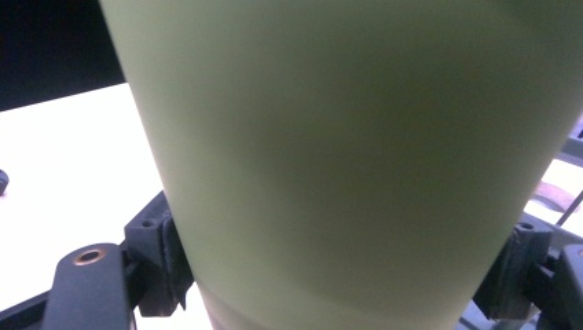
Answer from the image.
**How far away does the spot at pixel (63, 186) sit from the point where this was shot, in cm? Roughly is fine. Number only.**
27

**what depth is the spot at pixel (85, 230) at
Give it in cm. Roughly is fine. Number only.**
23

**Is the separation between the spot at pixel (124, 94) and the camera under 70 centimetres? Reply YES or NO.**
YES

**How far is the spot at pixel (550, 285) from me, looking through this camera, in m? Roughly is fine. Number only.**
0.06

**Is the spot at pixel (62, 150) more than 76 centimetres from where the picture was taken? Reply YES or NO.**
NO

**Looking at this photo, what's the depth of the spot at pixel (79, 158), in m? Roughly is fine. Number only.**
0.31

